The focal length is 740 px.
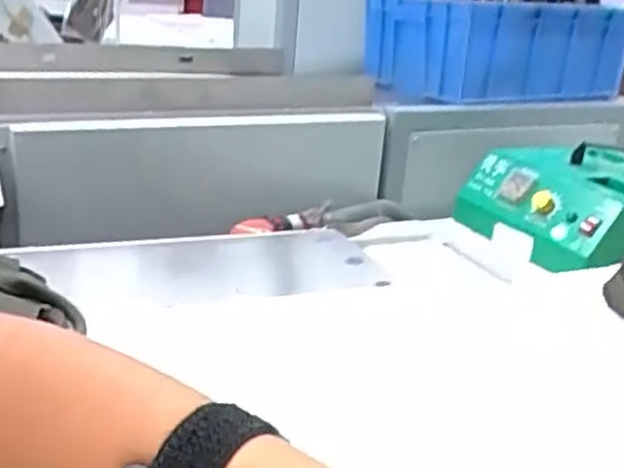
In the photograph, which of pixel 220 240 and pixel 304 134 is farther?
pixel 304 134

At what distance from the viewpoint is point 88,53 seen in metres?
1.570

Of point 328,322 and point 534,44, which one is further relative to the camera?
point 534,44

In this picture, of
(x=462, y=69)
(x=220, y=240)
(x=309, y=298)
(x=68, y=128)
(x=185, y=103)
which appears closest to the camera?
(x=309, y=298)

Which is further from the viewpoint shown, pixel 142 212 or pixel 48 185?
pixel 142 212

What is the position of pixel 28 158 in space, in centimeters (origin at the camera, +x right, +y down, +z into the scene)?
(-42.6, -11.3, 110.2)

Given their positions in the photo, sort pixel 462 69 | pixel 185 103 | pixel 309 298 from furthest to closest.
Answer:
pixel 462 69 > pixel 185 103 > pixel 309 298

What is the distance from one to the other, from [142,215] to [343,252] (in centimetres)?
47.0

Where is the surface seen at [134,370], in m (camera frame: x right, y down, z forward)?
(-0.059, 0.046, 0.246)

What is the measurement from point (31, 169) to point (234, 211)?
378mm

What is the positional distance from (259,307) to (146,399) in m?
0.537

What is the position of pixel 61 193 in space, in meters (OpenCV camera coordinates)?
(-0.399, -0.064, 1.170)

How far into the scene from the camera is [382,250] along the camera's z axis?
1321 millimetres

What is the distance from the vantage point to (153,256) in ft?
2.942

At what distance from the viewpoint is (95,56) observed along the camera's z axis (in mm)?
1554

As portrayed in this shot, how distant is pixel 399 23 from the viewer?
1.663 metres

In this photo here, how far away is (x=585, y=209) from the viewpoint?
116.9 centimetres

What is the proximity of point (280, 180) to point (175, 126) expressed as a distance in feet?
0.777

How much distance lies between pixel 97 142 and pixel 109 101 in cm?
7.6

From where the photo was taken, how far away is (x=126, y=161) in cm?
118.1

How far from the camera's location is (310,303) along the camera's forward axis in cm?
77.5

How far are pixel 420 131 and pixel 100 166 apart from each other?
2.094 feet

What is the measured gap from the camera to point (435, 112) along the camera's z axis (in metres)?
1.495
